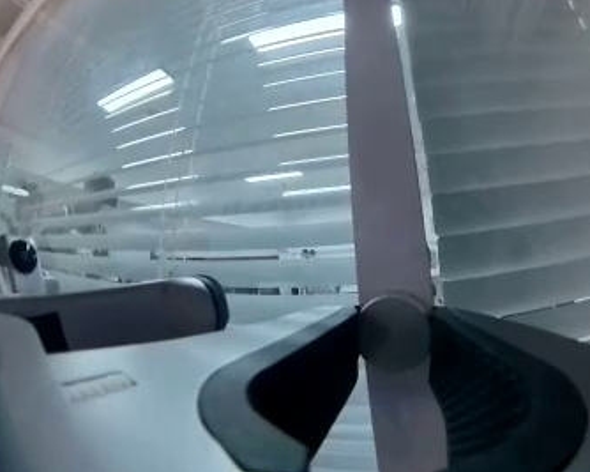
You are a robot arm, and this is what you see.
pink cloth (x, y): not visible
